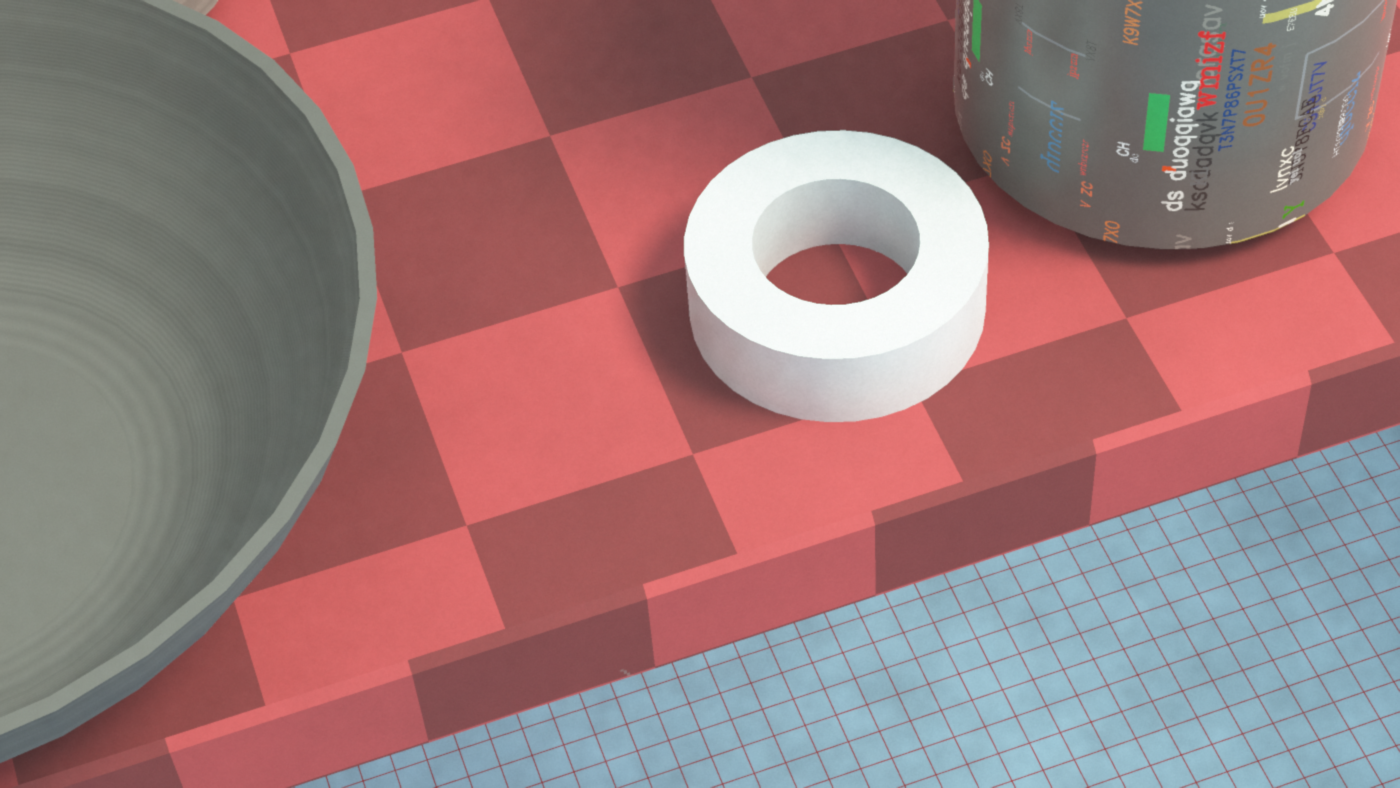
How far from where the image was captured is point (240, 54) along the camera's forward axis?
51.0cm

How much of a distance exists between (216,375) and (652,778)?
1069 mm

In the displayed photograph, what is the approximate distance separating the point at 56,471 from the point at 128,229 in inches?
2.01

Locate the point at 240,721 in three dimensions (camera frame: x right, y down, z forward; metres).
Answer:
(-0.081, 0.058, 0.486)

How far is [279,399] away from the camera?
0.501 m

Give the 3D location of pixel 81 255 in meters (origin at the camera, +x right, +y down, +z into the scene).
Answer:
(-0.121, -0.027, 0.539)

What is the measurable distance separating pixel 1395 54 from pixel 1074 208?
0.089 meters

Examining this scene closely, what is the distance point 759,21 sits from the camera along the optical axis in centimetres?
58.7

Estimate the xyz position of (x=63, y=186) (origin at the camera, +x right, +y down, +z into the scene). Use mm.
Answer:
(-125, -41, 539)

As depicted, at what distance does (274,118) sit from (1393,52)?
0.232m

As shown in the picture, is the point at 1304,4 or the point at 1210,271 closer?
the point at 1304,4

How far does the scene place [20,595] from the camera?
1.636 feet

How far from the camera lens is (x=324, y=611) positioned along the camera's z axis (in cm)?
49.8

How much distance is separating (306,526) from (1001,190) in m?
0.155

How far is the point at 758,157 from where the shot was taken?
536 millimetres

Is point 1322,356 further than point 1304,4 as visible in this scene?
Yes

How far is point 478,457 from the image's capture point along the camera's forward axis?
0.518m

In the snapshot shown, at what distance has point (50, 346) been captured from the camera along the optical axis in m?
0.535

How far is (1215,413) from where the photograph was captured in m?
0.518

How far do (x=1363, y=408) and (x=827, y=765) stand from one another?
1.050 meters
